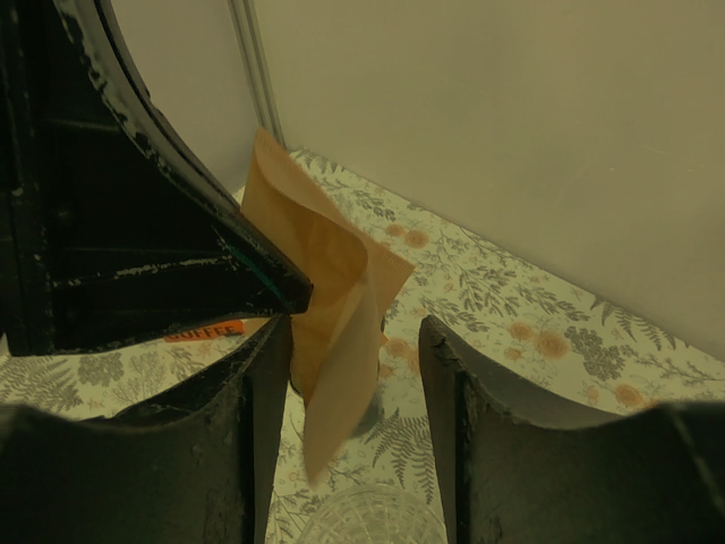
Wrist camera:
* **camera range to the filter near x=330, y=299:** 0.156 m
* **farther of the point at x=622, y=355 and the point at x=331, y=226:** the point at x=622, y=355
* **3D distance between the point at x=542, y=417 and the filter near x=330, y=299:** 0.098 m
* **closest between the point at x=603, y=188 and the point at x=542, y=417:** the point at x=542, y=417
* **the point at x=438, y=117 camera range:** 0.630 m
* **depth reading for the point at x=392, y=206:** 0.777 m
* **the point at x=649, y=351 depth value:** 0.579 m
